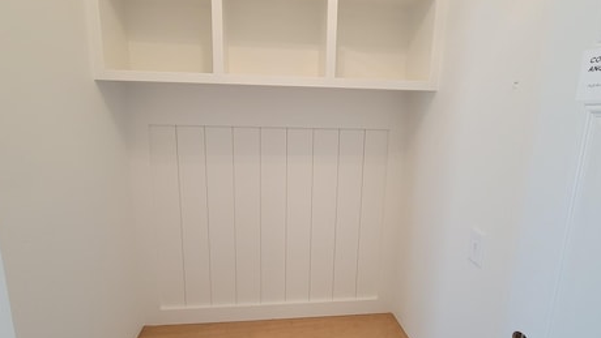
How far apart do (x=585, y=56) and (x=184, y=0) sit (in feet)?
4.71

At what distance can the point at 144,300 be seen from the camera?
1.63 metres

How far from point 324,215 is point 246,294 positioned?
1.97 feet

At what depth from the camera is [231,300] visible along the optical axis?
1708 mm

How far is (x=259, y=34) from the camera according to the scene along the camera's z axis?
150cm

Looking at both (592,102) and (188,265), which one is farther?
(188,265)

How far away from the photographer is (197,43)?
4.84 ft

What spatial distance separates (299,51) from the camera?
5.04ft

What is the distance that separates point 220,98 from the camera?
152cm

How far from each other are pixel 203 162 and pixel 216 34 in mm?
605

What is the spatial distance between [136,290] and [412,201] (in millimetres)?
1408

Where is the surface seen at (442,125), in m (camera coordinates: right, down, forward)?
(0.57, -0.17, 1.29)

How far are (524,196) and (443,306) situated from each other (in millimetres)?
624

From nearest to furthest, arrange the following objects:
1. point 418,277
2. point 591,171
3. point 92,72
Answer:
point 591,171 < point 92,72 < point 418,277

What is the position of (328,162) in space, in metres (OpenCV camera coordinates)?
(0.14, -0.03, 1.65)

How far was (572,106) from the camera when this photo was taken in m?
0.69

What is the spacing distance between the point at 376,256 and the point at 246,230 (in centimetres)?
73

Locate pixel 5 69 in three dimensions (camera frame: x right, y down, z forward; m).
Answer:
(-0.68, -0.23, 0.76)

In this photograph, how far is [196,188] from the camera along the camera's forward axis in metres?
1.59

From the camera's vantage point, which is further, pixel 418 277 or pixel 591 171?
pixel 418 277

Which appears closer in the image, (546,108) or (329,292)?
(546,108)

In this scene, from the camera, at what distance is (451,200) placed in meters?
1.20

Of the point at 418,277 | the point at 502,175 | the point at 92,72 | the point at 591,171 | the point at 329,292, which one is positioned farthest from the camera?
the point at 329,292
